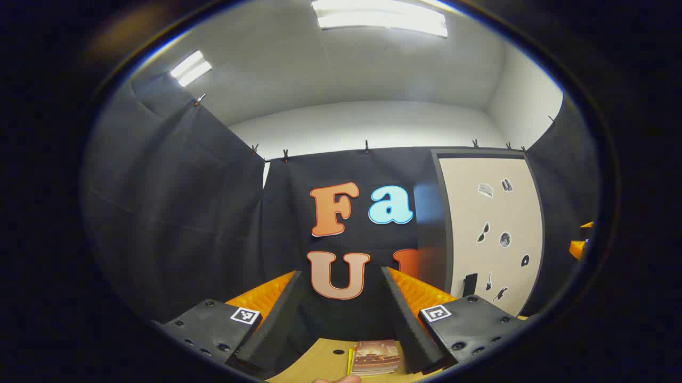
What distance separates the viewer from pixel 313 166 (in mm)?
1066

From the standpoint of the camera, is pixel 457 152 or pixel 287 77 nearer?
pixel 457 152

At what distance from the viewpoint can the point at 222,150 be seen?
68.1 cm

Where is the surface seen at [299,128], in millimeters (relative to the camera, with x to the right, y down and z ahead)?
(-487, -867, 1871)

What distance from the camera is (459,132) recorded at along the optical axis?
146.6 centimetres

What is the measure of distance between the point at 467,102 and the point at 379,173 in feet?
6.80

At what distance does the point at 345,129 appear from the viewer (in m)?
1.72

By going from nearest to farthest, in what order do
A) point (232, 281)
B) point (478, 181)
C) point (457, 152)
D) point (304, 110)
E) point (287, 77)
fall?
1. point (478, 181)
2. point (457, 152)
3. point (232, 281)
4. point (287, 77)
5. point (304, 110)

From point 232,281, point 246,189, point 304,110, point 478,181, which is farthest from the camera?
point 304,110

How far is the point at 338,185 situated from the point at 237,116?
238.6 centimetres

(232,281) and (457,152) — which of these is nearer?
(457,152)

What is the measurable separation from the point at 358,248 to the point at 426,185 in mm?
473

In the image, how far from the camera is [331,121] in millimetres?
1816

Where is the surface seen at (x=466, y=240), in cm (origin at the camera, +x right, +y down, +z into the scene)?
(28.8, 12.3, 29.5)

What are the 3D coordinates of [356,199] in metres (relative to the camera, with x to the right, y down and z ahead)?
(0.090, 0.040, 0.902)

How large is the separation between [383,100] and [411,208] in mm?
1768

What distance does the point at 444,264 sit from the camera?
0.33 metres

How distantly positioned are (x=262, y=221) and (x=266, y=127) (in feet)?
5.74

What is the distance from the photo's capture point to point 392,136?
62.38 inches

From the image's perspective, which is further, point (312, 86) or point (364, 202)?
point (312, 86)

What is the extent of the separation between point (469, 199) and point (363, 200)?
1.949 feet

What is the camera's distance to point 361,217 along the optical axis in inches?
33.38

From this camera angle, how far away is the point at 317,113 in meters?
1.93
